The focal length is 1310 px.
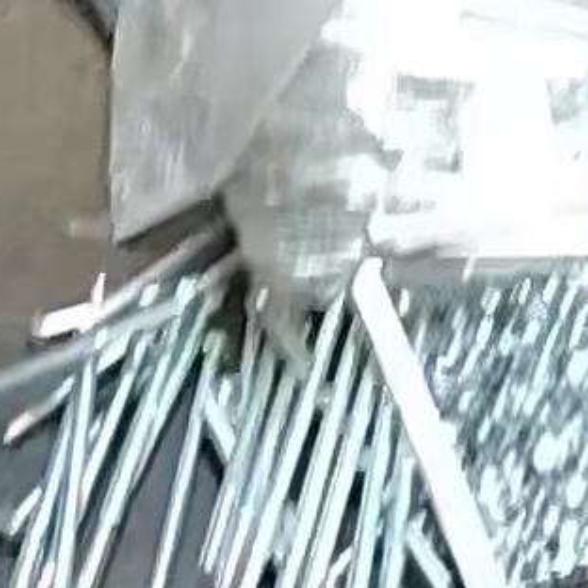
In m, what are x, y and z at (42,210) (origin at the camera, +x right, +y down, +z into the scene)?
(-0.151, -0.050, 0.775)

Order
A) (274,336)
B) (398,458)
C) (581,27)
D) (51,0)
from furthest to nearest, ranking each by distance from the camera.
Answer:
1. (51,0)
2. (581,27)
3. (274,336)
4. (398,458)

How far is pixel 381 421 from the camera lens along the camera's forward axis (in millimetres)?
616

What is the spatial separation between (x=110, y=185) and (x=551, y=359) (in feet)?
0.908

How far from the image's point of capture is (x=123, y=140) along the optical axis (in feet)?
2.540

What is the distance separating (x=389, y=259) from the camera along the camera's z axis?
0.663 metres

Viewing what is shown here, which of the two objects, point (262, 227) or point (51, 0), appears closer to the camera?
point (262, 227)

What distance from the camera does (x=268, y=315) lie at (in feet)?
2.228

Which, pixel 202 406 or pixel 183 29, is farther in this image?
pixel 183 29

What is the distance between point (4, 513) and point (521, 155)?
0.311 meters

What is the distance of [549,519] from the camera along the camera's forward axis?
59.6 centimetres

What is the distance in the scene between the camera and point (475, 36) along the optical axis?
0.733m

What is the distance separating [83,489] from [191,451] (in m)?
0.058

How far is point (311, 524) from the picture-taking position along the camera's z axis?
57.5cm

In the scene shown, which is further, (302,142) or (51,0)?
(51,0)

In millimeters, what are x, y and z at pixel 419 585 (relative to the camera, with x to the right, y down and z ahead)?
(53, 123, 569)

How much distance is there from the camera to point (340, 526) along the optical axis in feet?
1.888

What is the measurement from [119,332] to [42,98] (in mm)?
257

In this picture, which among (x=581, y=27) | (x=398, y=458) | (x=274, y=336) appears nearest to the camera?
(x=398, y=458)

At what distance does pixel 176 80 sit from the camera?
2.402 ft

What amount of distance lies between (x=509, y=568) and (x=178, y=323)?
0.666ft

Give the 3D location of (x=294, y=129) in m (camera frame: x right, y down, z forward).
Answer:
(0.001, -0.086, 0.679)

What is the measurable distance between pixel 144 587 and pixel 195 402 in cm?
10.6
